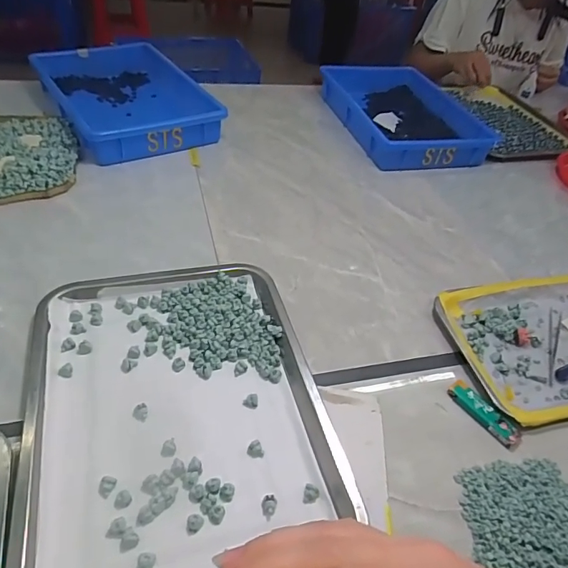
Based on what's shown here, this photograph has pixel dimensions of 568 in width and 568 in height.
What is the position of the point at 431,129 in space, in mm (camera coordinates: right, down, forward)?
(310, -325, 950)

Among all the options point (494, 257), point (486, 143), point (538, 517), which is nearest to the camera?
point (538, 517)

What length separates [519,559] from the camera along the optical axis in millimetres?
372

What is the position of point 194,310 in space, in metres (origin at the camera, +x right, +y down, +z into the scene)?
(-0.103, 0.030, 0.521)

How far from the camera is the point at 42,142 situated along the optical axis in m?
0.77

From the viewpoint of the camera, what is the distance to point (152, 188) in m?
0.72

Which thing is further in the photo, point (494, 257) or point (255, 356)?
point (494, 257)

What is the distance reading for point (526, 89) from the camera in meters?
1.25

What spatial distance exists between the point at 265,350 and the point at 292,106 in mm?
740

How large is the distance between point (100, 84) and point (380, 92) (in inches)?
26.23

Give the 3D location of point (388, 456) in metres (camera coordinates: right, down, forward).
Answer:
(0.100, 0.165, 0.431)

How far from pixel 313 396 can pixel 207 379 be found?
0.363 feet

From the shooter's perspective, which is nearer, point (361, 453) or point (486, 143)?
point (361, 453)

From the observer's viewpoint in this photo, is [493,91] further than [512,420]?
Yes

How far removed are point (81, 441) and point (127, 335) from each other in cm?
12.5

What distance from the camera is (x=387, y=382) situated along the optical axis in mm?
499

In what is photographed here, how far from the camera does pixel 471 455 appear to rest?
0.45 meters

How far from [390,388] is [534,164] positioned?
692mm

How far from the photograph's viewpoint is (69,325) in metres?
0.49

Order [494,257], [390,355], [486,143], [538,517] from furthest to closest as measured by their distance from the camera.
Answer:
[486,143] → [494,257] → [390,355] → [538,517]

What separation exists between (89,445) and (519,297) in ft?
1.78

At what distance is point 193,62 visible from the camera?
2455mm

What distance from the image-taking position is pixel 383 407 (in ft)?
1.54
